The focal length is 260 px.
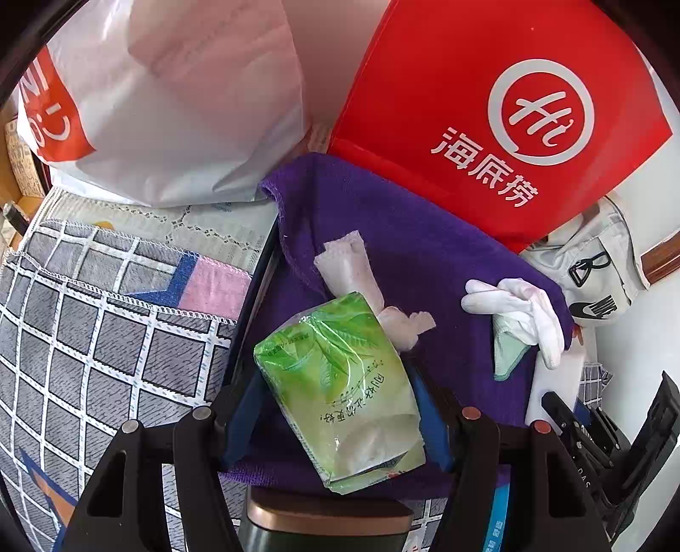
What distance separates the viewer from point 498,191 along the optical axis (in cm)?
16.6

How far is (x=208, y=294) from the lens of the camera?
151 mm

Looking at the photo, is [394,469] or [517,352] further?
[517,352]

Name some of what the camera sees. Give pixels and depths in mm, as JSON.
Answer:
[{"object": "green tissue pack", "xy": [340, 395], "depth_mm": 96}, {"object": "purple towel", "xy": [424, 263], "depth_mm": 206}]

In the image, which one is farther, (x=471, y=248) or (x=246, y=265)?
(x=471, y=248)

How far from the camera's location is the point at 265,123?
5.06 inches

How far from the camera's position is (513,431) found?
0.065 m

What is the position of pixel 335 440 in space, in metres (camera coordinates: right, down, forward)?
(0.000, 0.057, 0.091)

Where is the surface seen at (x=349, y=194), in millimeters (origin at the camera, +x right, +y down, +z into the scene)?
(10, -75, 183)

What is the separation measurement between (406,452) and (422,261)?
0.501 ft

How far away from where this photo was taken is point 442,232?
7.93 inches

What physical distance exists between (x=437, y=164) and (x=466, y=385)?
0.568 ft

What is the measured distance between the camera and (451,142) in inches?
5.60

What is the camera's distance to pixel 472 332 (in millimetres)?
202

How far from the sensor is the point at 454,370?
7.28 inches

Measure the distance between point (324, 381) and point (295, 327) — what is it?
0.025m

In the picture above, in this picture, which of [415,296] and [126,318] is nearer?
[126,318]
